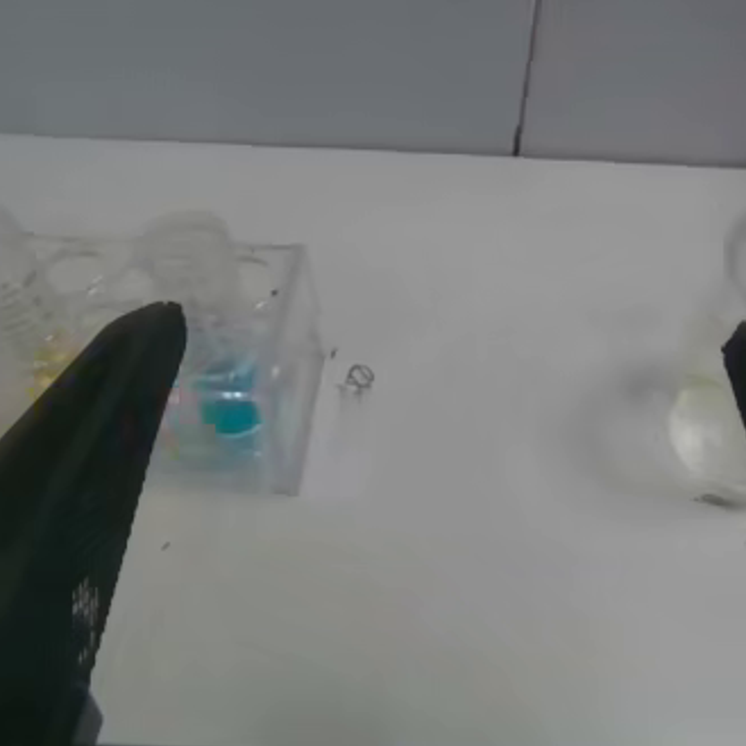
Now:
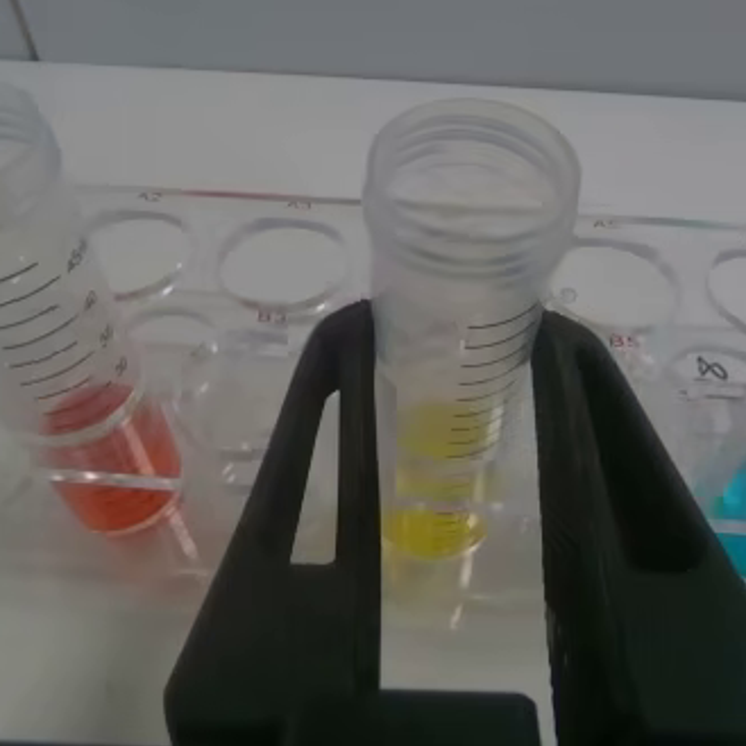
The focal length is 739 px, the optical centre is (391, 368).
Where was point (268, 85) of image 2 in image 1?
[91, 145]
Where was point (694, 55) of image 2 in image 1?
[376, 122]
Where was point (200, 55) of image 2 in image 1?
[46, 125]
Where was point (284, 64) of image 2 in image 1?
[103, 130]
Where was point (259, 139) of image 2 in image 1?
[75, 185]
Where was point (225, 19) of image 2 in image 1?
[57, 102]
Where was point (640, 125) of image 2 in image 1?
[338, 171]
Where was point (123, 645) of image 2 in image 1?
out of view
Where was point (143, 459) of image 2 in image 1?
out of view
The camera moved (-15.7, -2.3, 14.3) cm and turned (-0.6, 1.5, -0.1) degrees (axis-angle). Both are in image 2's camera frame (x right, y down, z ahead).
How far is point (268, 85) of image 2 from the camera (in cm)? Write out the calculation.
In image 1: (91, 145)
Lens distortion: small
Corrected for the turn = (91, 145) rotated by (0.6, -1.5, 0.1) degrees = (68, 133)
Shift in x = 68 - 268 = -200 px
Pixels from centre = 68 - 391 = -323 px
Depth = (focal length · move right - pixels from centre · move ahead) / shift = (739 · (-15.7) - (-323) · 14.3) / (-200) = (-11602.3 - (-4618.9)) / (-200) = -6983.4 / (-200) = 34.9 cm
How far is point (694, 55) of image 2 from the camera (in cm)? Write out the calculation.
In image 1: (376, 122)
Lens distortion: small
Corrected for the turn = (376, 122) rotated by (0.6, -1.5, 0.1) degrees = (357, 113)
Shift in x = 357 - 694 = -337 px
Pixels from centre = 357 - 391 = -34 px
Depth = (focal length · move right - pixels from centre · move ahead) / shift = (739 · (-15.7) - (-34) · 14.3) / (-337) = (-11602.3 - (-486.2)) / (-337) = -11116.1 / (-337) = 33.0 cm
